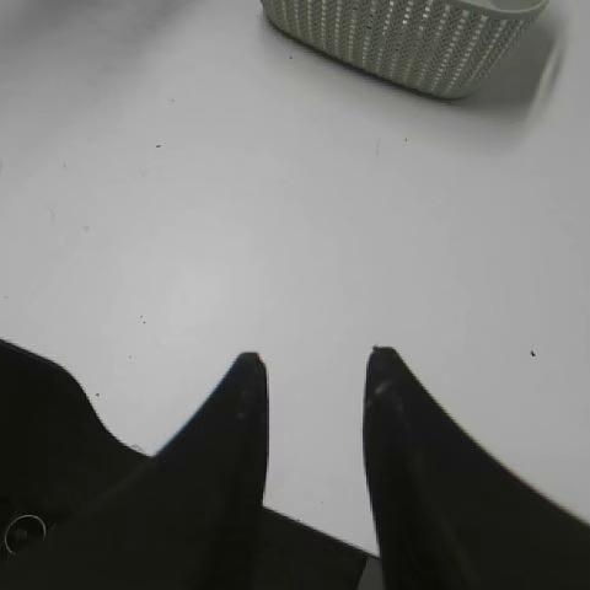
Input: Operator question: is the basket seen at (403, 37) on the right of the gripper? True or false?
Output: true
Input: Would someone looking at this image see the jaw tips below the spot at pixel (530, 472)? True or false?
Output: False.
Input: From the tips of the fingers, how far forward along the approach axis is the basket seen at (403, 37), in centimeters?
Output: Around 30.9 centimetres forward.
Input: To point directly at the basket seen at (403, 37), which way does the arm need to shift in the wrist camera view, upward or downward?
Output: Up, in the camera frame.
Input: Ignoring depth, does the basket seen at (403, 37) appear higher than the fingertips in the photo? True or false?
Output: True.
